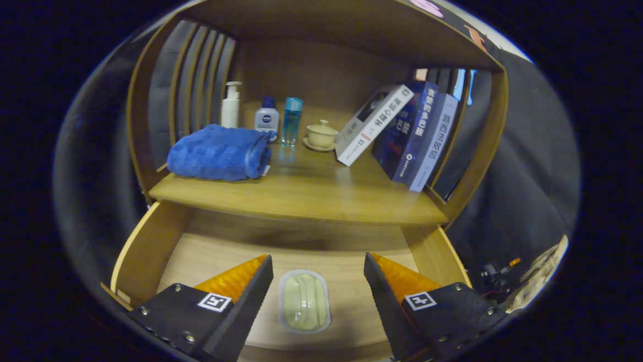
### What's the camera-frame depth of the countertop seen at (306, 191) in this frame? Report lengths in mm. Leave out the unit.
290

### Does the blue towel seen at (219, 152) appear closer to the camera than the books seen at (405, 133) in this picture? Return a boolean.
true

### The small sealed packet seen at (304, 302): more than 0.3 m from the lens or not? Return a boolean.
false

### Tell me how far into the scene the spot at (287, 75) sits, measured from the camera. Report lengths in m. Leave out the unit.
0.414

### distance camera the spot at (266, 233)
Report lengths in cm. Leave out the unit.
32.1

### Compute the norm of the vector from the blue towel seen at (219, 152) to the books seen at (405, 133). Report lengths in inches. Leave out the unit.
14.2

